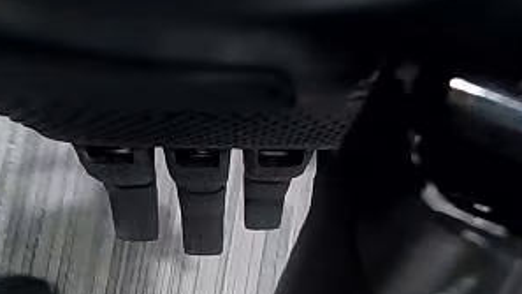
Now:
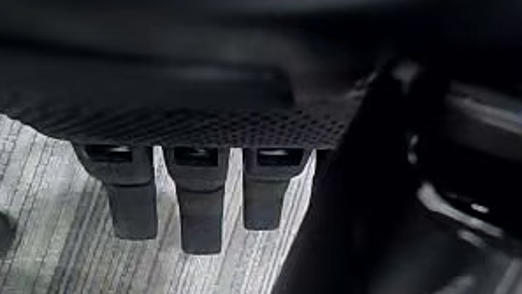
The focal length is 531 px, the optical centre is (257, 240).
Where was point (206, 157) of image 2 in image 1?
on the gripper
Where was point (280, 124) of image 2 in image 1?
on the gripper
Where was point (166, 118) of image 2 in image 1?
on the gripper
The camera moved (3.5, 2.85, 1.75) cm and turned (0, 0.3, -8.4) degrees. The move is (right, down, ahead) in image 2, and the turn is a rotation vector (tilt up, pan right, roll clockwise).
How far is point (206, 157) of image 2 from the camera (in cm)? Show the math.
Same point in image 1: it moves with the camera, so can't triangulate
Depth by eye ≈ 12.3 cm
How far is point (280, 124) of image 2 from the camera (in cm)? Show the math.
Same point in image 1: it moves with the camera, so can't triangulate
Depth by eye ≈ 7.6 cm
